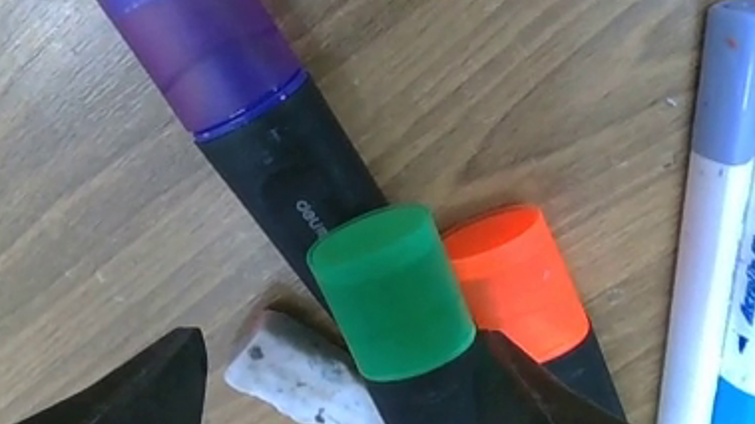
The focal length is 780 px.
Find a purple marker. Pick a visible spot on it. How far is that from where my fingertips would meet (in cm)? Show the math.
Where the fingertips would meet: pixel (336, 348), depth ≈ 14.9 cm
Purple marker: pixel (190, 16), depth ≈ 14.1 cm
Forward = object depth − fingertip depth = 14.1 − 14.9 = -0.8 cm
Right of the fingertips ≈ -2.6 cm
Down from the fingertips ≈ -6.1 cm
Straight-line distance = √(forward² + right² + down²) = √((-0.8)² + (-2.6)² + (-6.1)²) = 6.7 cm
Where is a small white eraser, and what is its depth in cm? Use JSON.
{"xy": [287, 365], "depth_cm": 18.7}
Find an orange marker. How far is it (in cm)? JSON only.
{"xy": [520, 295], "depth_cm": 16.7}
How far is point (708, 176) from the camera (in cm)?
16.1
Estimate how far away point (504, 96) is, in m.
0.16
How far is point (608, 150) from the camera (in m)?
0.17
